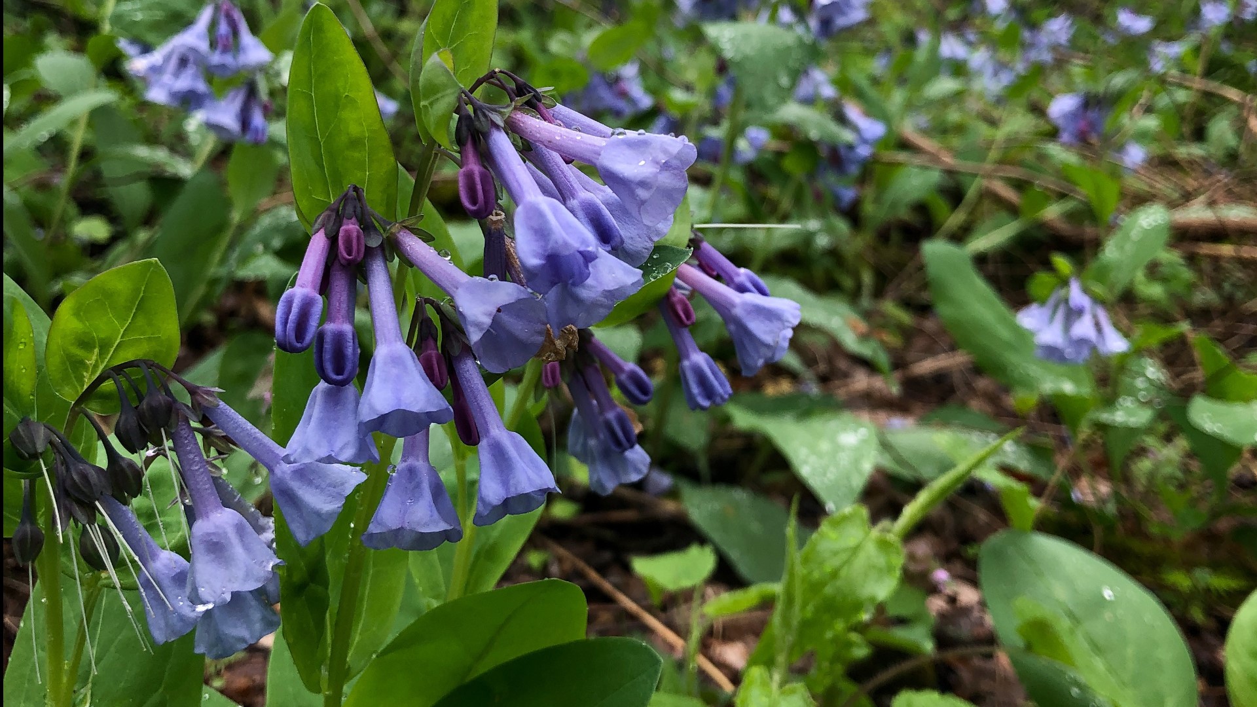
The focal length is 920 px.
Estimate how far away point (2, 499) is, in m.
0.137
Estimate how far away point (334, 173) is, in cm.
13.1
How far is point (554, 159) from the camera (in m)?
0.123
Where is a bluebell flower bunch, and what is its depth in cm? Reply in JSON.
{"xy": [205, 499], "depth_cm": 12.2}
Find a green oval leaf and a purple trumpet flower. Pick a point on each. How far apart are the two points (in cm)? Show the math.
Green oval leaf: pixel (112, 326), depth ≈ 12.9 cm
Purple trumpet flower: pixel (622, 163), depth ≈ 11.6 cm
Difference across the image ≈ 7.4 cm
Depth difference = 12.9 - 11.6 = 1.3 cm
Total distance = sqrt(difference across the image^2 + depth difference^2) = sqrt(7.4^2 + 1.3^2) = 7.5 cm
